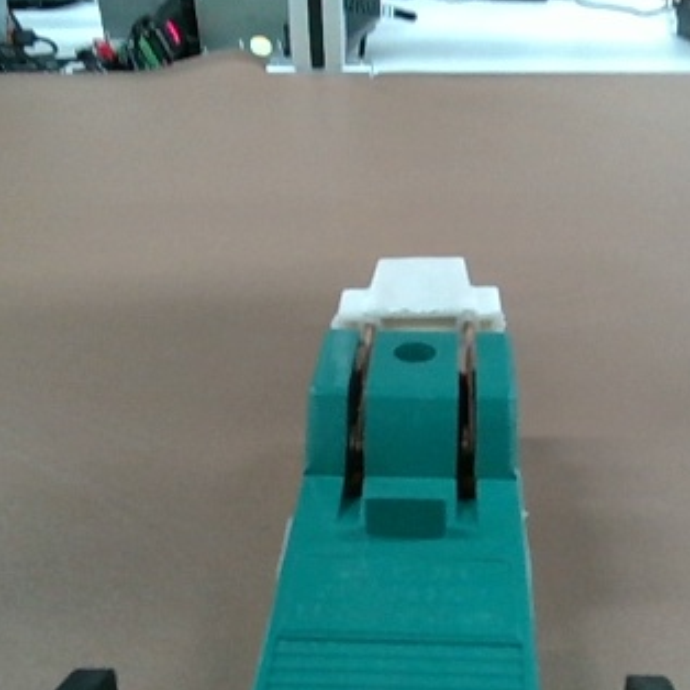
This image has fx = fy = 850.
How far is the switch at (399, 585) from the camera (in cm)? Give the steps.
True size ≈ 4.4 cm
Edge pixels: (275, 585), (532, 585)
Apparent size = 532 − 275 = 257 px
Depth = focal length × true size / apparent size = 850 × 4.4 / 257 = 14.6 cm
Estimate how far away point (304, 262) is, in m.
0.345
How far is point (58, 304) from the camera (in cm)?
31.2
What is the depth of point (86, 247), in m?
0.360
